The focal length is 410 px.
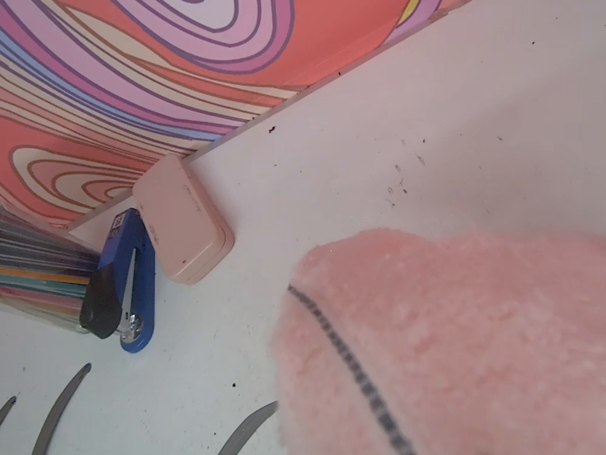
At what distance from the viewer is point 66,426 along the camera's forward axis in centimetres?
46.2

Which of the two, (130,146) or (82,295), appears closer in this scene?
(82,295)

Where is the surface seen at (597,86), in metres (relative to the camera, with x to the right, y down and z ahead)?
(0.266, -0.119, 0.327)

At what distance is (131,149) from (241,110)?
0.150m

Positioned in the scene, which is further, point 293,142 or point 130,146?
point 130,146

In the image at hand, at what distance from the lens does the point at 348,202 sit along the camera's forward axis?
0.407m

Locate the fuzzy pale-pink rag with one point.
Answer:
(563, 385)

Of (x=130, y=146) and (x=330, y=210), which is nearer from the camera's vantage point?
(x=330, y=210)

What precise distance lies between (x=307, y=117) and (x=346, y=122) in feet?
0.182

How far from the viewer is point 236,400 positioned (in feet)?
1.232

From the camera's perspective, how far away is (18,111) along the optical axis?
0.518 m

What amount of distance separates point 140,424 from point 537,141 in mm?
438

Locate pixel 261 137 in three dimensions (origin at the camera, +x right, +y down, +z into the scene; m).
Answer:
(-0.048, -0.103, 0.513)

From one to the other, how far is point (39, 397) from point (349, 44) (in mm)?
511

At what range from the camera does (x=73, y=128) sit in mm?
542

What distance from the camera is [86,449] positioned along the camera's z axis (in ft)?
1.425

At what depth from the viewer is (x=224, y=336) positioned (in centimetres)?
41.1

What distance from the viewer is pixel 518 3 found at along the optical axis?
0.410 m
